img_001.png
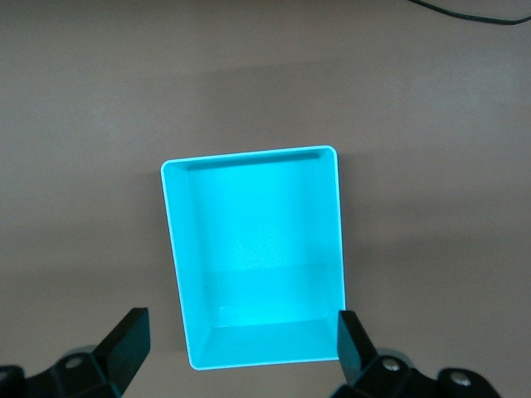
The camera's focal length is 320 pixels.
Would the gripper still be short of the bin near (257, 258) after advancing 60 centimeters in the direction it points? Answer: no
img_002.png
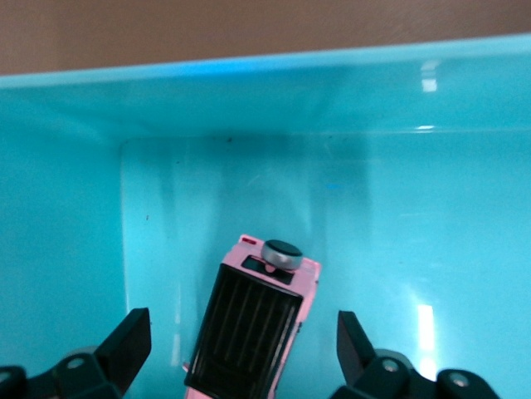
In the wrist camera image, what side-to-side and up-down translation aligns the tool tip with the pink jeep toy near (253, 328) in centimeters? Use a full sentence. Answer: Along its own axes, the gripper should go toward the pink jeep toy near (253, 328) by 0.4 centimeters to the right and 0.4 centimeters down.
